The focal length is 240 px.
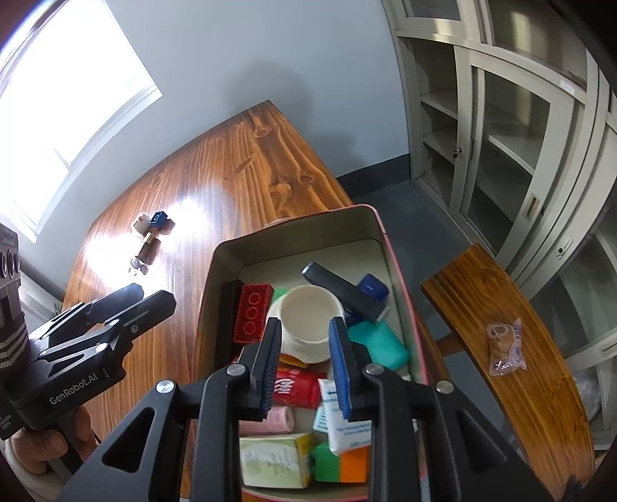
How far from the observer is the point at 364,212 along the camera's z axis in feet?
0.730

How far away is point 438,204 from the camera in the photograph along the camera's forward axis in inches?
43.03

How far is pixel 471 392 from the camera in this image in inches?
25.17

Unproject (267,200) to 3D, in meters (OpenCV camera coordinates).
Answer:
(-0.056, -0.098, 0.361)

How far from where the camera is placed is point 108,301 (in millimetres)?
148

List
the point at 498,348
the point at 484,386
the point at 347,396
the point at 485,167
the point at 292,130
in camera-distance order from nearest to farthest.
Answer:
the point at 347,396, the point at 498,348, the point at 292,130, the point at 484,386, the point at 485,167

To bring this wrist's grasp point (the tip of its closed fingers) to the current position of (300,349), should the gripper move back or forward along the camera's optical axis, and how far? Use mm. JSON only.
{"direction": "forward", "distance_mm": 33}

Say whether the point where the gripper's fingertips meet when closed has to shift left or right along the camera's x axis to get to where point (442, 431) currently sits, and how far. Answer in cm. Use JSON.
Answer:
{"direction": "right", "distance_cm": 3.7}

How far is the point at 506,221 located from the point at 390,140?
69.6 centimetres

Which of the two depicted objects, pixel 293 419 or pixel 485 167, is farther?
pixel 485 167

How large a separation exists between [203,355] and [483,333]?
0.538m

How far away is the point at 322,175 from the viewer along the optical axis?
35.3 cm

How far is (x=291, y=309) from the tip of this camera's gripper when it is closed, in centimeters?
4.8

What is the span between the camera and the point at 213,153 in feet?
1.838

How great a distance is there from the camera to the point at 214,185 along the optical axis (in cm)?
44.9

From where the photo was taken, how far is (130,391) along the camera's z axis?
0.253m

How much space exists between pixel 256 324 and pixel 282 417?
0.307 feet

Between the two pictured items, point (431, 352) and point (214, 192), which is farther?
point (214, 192)

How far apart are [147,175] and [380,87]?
104.0 cm

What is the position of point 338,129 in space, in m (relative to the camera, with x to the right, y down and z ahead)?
(0.155, -0.605, 0.940)

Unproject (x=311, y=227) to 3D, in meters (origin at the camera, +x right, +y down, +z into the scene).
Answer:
(0.007, -0.038, 0.244)

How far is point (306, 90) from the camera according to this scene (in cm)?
76.4

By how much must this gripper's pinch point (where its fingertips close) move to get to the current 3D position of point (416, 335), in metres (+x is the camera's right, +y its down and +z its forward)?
(0.075, 0.012, 0.013)

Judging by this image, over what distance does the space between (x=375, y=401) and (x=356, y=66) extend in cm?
108.4

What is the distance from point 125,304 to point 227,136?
0.604 metres

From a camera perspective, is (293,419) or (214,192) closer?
(293,419)

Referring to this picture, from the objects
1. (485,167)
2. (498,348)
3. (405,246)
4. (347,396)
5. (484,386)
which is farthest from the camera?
(405,246)
